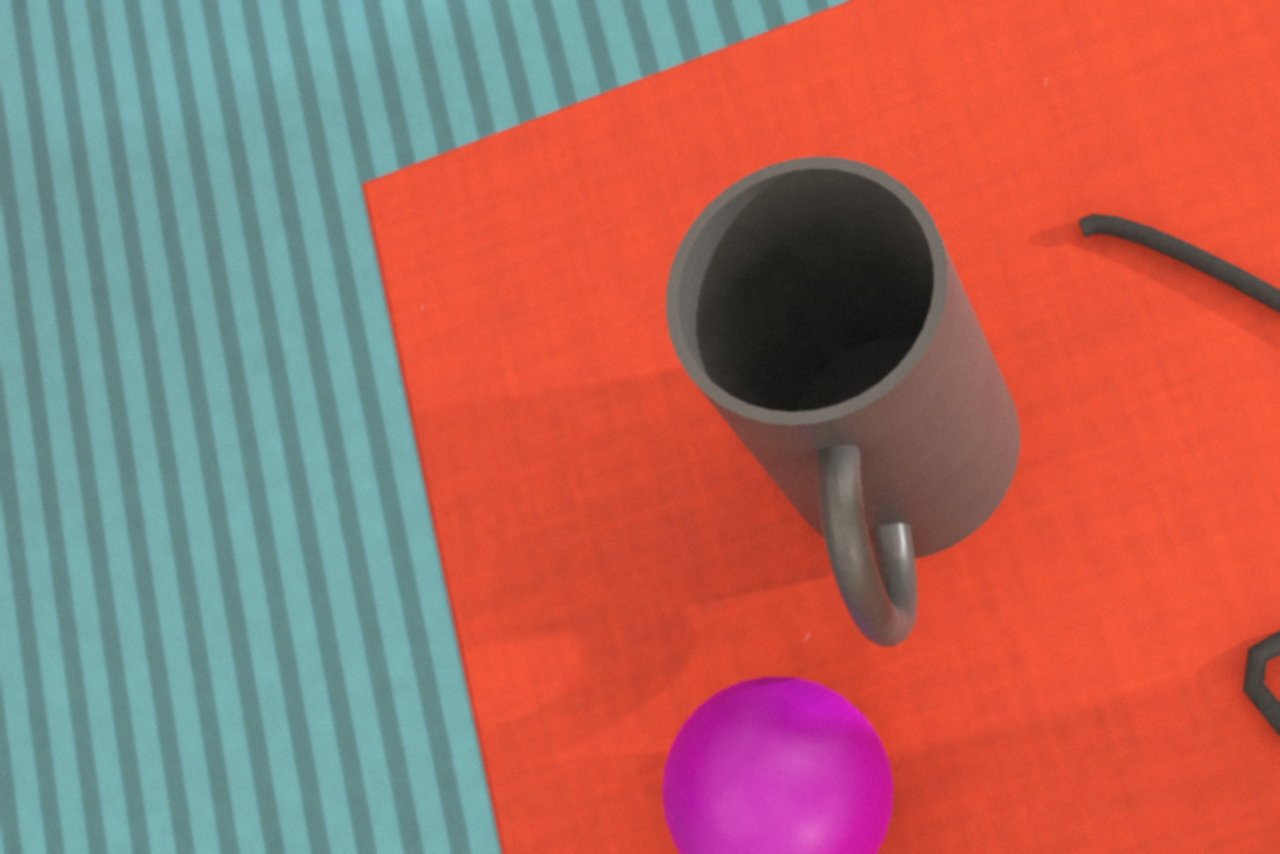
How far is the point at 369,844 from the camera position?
1297 mm

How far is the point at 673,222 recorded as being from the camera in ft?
2.138

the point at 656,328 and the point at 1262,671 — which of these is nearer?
the point at 1262,671

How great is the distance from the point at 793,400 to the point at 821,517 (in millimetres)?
107

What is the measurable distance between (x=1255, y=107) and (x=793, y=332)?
14.1 cm

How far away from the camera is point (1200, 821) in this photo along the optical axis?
21.82 inches

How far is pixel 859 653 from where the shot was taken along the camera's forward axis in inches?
23.37

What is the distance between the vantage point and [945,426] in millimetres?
531

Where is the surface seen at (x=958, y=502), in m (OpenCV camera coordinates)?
(0.080, 0.019, 0.572)

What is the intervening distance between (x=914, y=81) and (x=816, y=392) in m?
0.097

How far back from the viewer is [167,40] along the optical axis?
1530 millimetres

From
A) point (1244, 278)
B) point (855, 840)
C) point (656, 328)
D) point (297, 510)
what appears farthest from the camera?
point (297, 510)

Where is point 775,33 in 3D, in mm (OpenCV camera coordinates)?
(40, -115, 662)

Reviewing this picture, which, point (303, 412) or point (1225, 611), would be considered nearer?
point (1225, 611)

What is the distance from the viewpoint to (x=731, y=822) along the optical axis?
21.00 inches

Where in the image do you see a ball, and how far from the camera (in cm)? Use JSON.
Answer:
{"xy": [777, 774], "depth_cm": 53.2}

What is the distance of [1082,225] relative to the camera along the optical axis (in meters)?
0.608
